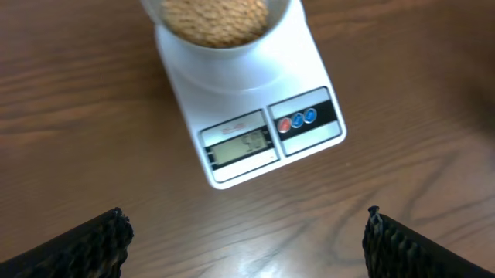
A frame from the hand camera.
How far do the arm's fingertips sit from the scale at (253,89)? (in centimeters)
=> 16.2 cm
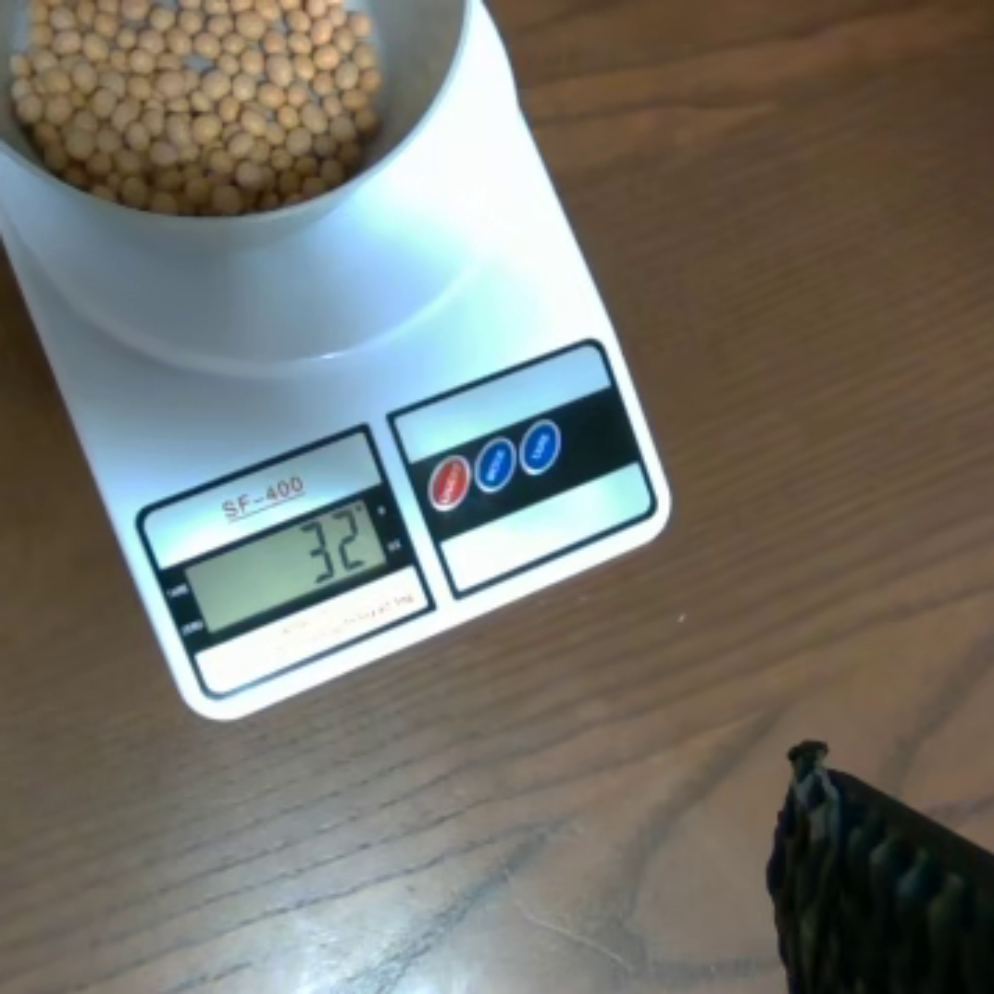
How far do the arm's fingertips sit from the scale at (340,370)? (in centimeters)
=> 16.8 cm
